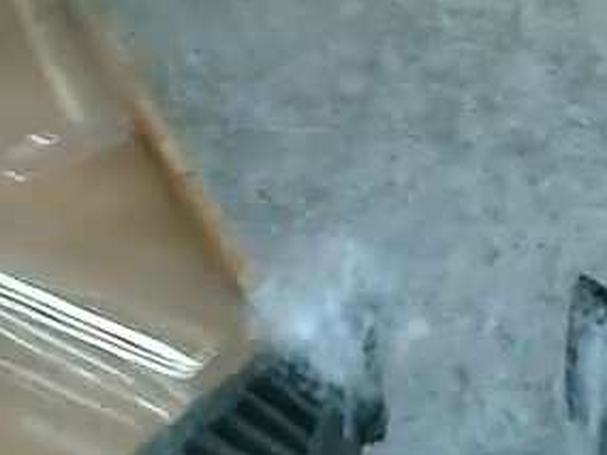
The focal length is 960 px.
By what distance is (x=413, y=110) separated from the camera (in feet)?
0.780

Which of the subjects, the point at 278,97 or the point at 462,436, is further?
the point at 278,97

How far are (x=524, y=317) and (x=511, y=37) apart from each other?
0.071m

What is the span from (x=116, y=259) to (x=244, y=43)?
62 millimetres

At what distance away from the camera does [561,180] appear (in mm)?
227

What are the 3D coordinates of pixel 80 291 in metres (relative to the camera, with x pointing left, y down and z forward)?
(0.052, 0.015, 0.239)

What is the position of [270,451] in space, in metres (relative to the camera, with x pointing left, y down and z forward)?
(0.003, 0.023, 0.103)

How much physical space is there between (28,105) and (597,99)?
0.464 ft

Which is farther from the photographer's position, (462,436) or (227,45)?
(227,45)

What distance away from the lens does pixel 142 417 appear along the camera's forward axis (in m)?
0.230

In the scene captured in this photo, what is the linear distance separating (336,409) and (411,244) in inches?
4.78

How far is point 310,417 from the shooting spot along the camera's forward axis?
4.29 inches

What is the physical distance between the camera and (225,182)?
0.241 meters

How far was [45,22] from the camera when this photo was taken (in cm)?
25.6

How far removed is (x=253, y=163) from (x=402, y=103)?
0.040 metres

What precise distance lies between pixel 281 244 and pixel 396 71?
5.2 centimetres

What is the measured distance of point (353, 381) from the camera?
114 mm

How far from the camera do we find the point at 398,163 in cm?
23.5

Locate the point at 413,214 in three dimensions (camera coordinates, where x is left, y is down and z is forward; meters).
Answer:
(-0.026, -0.003, 0.231)

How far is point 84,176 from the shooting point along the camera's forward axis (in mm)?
245
